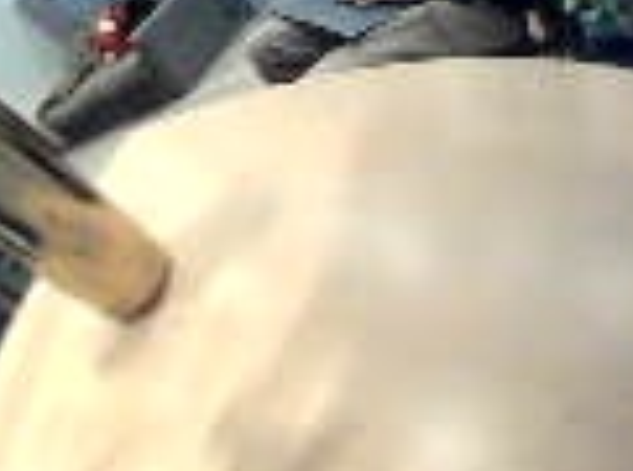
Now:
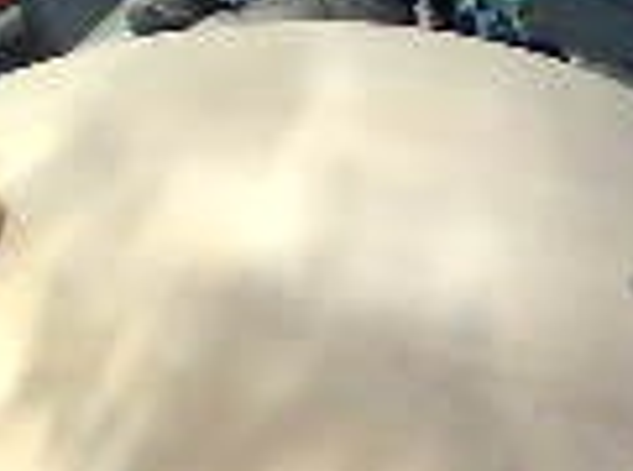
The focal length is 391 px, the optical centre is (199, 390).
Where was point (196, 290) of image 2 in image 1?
[366, 338]
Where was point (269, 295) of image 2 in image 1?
[439, 343]
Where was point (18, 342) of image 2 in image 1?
[191, 383]
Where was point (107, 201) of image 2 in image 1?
[269, 250]
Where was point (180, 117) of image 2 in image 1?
[330, 165]
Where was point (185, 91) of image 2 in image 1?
[331, 137]
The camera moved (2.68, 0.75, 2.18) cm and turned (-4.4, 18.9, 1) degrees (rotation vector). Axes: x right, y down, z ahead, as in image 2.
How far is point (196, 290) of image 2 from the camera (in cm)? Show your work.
In image 1: (366, 338)
Lens distortion: too large to triangulate
Depth ~ 24.3 cm
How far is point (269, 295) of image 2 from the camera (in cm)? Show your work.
In image 1: (439, 343)
Lens distortion: too large to triangulate
Depth ~ 22.5 cm
